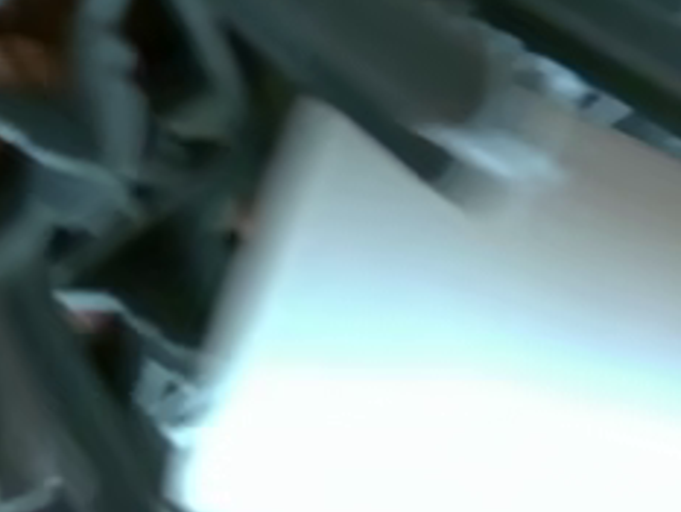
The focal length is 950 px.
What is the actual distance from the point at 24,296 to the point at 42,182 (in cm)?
2.0

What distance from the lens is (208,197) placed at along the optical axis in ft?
0.553

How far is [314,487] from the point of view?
10.9 centimetres

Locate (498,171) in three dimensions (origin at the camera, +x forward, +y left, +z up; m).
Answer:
(0.092, -0.014, 0.008)

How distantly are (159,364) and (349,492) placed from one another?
93mm

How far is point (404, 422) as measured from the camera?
10.4 centimetres

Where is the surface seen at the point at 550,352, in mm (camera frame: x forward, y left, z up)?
(102, -20, -10)

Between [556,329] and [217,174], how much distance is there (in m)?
0.081

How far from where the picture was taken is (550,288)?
0.102 metres

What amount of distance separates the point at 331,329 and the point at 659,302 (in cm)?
3.2

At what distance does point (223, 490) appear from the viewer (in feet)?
0.366

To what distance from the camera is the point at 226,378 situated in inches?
4.15

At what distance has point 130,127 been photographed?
5.81 inches

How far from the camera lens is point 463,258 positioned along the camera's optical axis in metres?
0.102

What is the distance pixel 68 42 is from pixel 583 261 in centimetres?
8.3

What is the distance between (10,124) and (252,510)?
6.5 centimetres

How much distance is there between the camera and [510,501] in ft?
0.354

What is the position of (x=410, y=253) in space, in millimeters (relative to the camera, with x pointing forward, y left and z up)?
(102, -7, 0)
